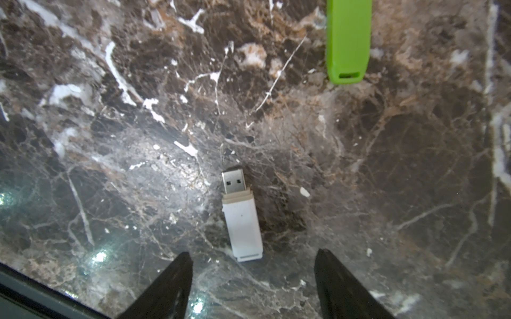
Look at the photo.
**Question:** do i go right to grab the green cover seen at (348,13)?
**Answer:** yes

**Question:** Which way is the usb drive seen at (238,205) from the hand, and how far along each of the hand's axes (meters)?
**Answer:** 0.010 left, 0.021 up, 0.017 forward

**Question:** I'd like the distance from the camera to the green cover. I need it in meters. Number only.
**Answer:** 0.085

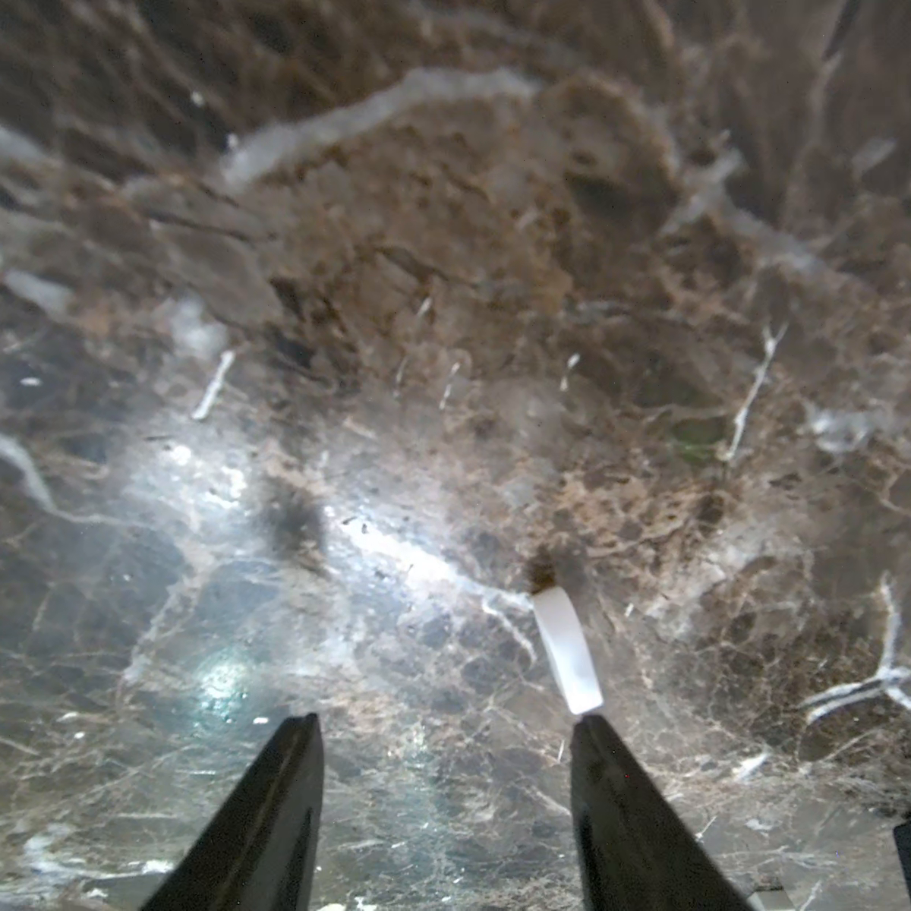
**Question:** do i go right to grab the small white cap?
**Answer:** yes

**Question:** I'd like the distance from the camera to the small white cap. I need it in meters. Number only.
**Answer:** 0.099

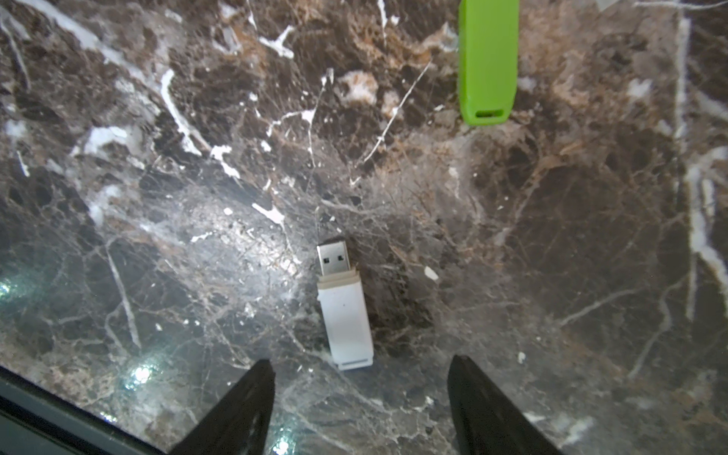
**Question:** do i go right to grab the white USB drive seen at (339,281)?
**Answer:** no

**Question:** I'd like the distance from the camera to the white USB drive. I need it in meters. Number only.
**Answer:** 0.105

